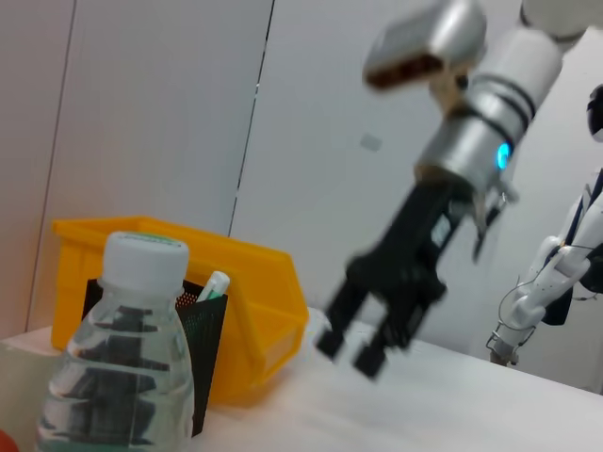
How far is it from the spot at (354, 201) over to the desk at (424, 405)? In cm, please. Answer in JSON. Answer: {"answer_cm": 36.1}
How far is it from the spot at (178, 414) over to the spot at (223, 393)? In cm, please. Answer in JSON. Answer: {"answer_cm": 27.5}
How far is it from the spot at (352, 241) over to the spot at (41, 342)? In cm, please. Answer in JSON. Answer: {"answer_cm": 47.2}
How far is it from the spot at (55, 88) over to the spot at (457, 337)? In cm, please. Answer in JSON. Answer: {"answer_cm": 62.4}
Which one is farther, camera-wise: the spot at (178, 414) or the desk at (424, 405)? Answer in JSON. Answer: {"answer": "desk at (424, 405)"}
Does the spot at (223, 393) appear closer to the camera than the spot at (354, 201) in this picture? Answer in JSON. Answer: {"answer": true}
